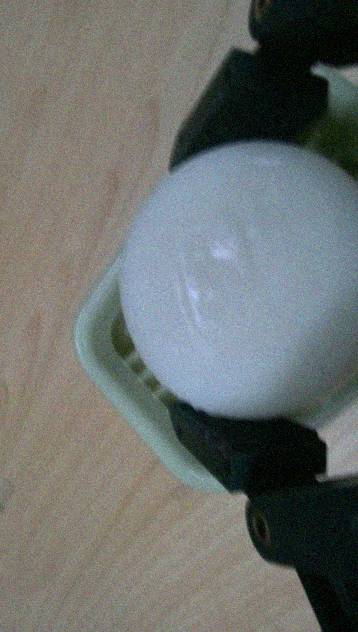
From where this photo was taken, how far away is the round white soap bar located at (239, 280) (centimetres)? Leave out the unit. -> 7.0
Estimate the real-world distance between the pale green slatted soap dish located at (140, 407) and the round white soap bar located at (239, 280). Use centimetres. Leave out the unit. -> 7.0
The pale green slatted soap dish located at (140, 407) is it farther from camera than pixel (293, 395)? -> yes
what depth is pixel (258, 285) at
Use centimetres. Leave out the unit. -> 6.8
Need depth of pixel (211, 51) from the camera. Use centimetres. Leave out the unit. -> 12.4
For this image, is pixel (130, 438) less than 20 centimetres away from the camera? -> yes
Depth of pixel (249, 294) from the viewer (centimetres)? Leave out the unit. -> 6.9
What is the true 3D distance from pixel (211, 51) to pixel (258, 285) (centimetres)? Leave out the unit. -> 11.2
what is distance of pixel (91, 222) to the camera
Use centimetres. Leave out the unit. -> 15.3
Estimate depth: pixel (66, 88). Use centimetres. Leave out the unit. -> 15.1
